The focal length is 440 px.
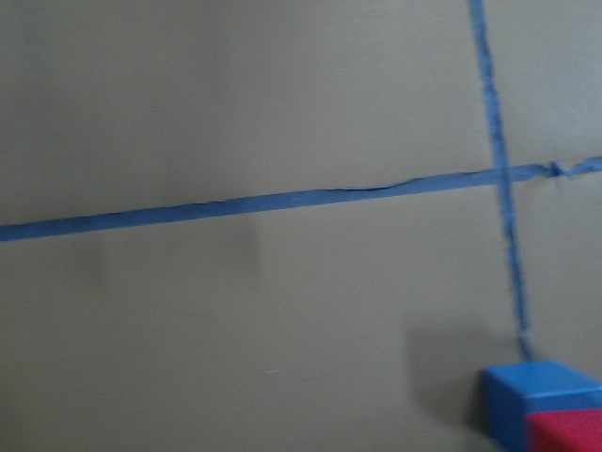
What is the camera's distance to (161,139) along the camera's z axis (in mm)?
271

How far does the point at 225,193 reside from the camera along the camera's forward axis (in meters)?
0.273

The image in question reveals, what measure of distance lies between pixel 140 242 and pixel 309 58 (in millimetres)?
156

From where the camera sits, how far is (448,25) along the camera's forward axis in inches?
11.02

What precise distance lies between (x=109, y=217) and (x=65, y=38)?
112 millimetres

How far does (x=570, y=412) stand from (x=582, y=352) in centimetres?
7.2

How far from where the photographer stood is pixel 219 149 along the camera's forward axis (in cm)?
27.3

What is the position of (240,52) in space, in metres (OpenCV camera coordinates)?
(-0.038, -0.110, 0.273)

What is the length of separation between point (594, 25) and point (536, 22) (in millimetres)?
40

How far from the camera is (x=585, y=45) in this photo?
0.286m

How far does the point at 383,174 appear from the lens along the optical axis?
279 millimetres

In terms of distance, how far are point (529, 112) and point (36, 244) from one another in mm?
322

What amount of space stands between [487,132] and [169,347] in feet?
0.800

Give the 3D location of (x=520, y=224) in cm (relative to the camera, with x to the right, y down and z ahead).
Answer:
(14.3, -0.3, 28.5)

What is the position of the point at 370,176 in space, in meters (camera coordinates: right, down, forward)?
(0.044, -0.033, 0.279)

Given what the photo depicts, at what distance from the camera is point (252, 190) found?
0.900ft

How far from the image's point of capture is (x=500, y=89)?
28.3 cm

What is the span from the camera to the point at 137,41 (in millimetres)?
269
